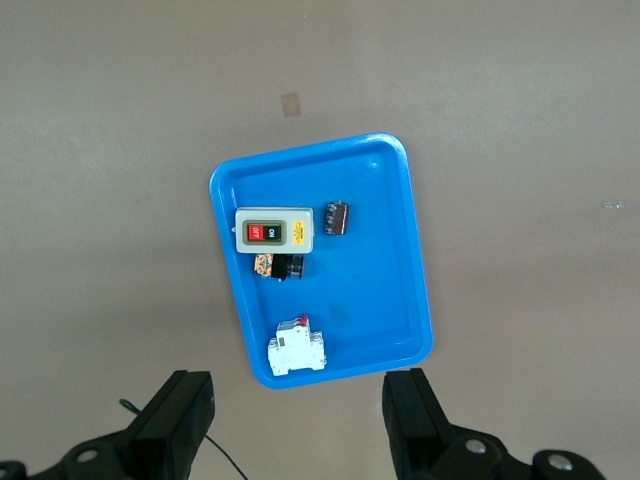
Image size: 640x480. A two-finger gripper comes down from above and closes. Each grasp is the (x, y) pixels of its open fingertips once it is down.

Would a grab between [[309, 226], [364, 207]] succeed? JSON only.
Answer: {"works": false, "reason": "blocked"}

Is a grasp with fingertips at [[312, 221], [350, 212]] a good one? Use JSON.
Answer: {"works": false, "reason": "blocked"}

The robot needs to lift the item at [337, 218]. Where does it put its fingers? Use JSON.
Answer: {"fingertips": [[336, 245], [337, 187]]}

